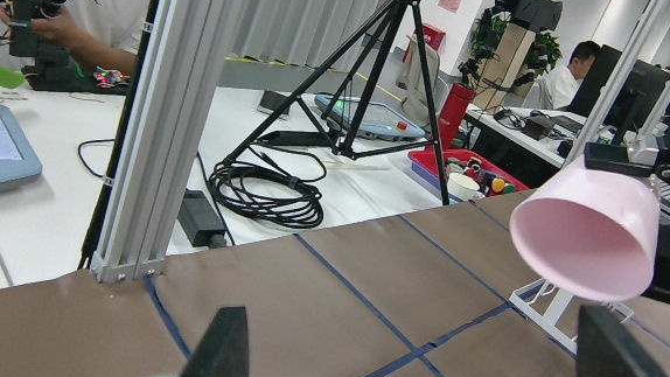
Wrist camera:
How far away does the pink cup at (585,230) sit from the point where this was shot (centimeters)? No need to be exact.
38 cm.
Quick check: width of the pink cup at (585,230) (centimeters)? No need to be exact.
9 cm.
